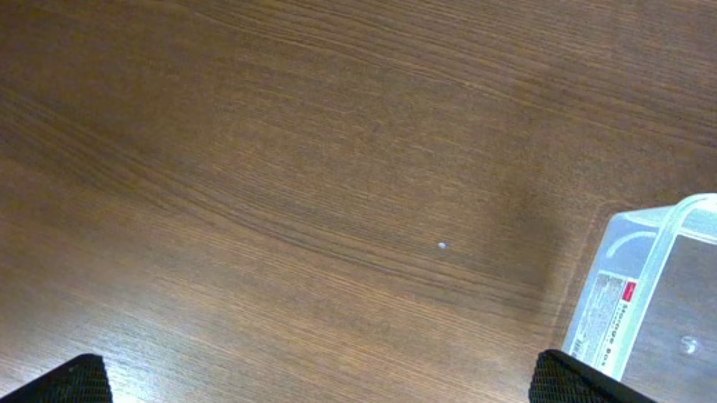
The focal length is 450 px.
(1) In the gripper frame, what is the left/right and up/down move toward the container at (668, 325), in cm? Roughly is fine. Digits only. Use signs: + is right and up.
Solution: [26, -15]
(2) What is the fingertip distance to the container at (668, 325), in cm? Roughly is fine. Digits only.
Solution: 37
